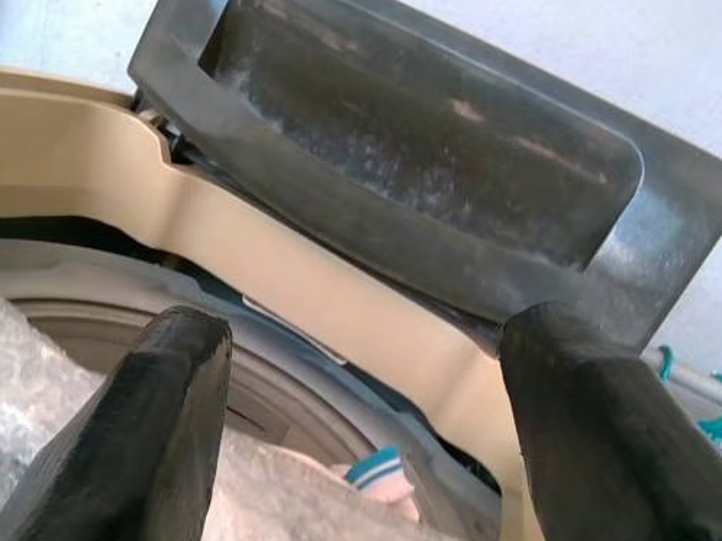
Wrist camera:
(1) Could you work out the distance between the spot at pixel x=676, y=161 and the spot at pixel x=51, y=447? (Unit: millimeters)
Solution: 396
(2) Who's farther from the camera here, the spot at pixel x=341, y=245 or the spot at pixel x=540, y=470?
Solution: spot at pixel x=341, y=245
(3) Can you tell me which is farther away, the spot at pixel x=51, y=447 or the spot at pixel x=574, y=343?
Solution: spot at pixel x=574, y=343
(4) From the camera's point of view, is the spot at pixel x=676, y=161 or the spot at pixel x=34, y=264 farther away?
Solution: spot at pixel x=34, y=264
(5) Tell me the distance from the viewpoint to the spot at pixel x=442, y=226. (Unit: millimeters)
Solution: 417
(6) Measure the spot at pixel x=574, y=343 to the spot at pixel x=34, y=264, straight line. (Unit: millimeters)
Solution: 451
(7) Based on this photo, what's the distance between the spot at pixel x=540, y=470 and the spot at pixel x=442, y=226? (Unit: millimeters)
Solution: 336
